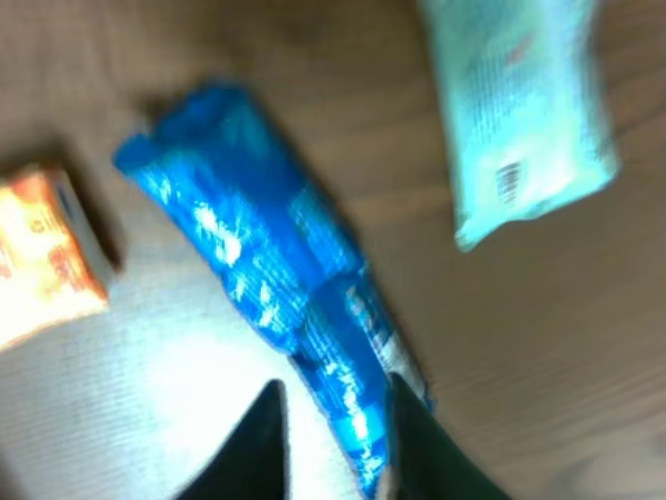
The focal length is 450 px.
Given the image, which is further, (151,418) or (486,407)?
(486,407)

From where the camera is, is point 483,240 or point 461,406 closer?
point 483,240

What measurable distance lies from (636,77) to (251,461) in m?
0.270

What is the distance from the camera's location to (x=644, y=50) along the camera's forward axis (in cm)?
23.3

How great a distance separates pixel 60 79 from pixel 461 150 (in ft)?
0.559

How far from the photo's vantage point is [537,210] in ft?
0.748

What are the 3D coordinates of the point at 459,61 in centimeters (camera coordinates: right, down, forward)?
(5.4, -8.1, 19.4)

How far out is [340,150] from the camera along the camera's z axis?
8.17 inches

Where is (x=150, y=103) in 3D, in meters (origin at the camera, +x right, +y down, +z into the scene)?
(-0.076, -0.061, 0.184)

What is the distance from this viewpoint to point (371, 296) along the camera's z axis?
0.222 m

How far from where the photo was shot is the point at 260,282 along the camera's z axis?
0.187 metres

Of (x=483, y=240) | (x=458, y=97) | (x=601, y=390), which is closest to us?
(x=458, y=97)

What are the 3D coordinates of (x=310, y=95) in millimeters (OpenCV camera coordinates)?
(-10, -68, 199)

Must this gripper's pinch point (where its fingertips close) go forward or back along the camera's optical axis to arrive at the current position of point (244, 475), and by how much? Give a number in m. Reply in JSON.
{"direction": "back", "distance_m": 0.037}

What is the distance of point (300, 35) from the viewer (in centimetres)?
19.2

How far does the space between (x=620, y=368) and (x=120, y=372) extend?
0.946ft

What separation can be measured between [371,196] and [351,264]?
3.4 centimetres

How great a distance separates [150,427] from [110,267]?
8.3 centimetres

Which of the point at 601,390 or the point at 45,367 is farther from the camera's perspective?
the point at 601,390

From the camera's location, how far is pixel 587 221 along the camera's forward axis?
0.818 feet

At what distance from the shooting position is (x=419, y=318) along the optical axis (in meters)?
0.238

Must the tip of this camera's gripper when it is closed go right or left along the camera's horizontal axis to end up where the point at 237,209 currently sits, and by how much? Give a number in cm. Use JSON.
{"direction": "left", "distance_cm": 3.5}

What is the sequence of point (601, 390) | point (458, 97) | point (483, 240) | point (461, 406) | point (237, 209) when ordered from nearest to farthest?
point (237, 209)
point (458, 97)
point (483, 240)
point (461, 406)
point (601, 390)

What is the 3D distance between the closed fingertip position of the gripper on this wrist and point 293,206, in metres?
0.110

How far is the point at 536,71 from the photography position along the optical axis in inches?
7.55

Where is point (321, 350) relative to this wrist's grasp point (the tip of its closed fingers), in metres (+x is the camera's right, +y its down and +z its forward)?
(-0.003, 0.010, 0.107)

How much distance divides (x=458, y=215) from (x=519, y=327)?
0.256 feet
